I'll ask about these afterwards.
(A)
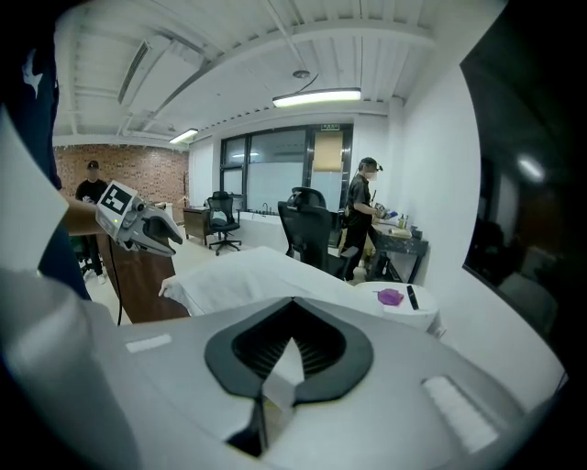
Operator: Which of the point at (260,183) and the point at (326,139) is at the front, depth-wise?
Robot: The point at (326,139)
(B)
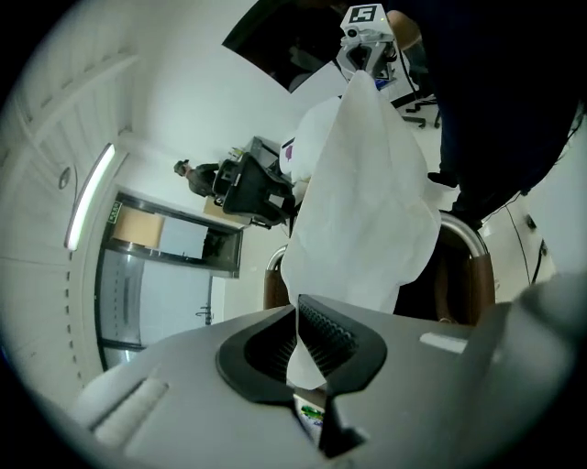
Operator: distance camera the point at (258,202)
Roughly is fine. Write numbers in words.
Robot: One hundred twenty centimetres
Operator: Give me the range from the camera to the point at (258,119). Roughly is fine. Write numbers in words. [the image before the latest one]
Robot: Two hundred forty-nine centimetres
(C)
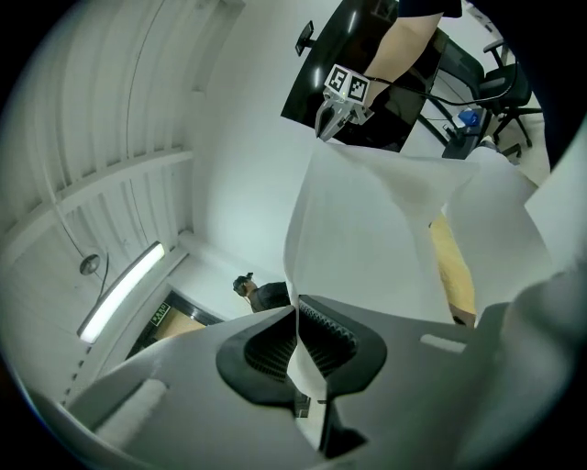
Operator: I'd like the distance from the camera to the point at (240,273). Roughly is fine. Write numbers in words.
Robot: One hundred ninety-five centimetres
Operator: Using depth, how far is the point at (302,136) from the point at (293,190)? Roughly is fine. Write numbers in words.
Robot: Fifty-one centimetres
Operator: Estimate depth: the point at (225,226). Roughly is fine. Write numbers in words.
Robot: One hundred seventy-six centimetres
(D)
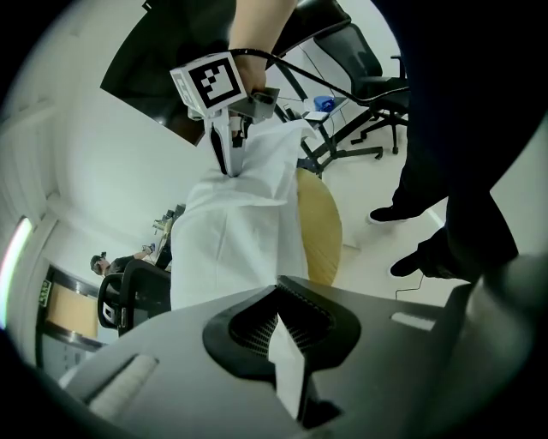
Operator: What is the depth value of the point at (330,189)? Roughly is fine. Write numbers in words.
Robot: One hundred nine centimetres
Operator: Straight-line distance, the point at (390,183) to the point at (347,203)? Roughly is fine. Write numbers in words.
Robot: Thirty-eight centimetres
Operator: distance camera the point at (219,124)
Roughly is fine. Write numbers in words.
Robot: Seventeen centimetres
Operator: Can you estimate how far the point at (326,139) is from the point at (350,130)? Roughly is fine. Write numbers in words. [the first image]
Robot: Fifty-two centimetres
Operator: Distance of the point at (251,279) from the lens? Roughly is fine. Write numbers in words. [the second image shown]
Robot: Two hundred nineteen centimetres
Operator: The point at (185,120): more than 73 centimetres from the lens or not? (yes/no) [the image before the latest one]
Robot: Yes
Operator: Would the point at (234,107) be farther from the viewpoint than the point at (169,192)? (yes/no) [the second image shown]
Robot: No
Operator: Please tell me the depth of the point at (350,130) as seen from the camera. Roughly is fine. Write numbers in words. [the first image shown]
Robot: Two hundred thirty-three centimetres
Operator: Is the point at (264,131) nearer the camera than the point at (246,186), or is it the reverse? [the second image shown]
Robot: The point at (246,186)
